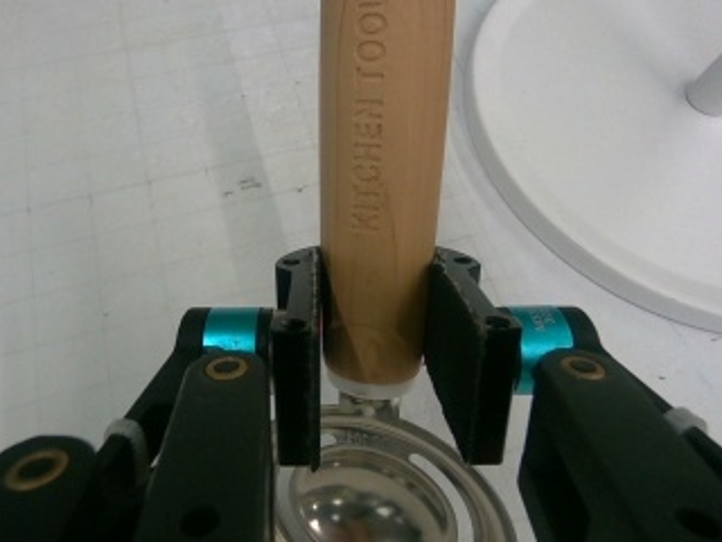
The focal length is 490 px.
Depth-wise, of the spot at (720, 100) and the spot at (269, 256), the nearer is the spot at (269, 256).
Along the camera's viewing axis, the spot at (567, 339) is 7.8 cm out.
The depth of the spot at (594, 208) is 19.4 cm.
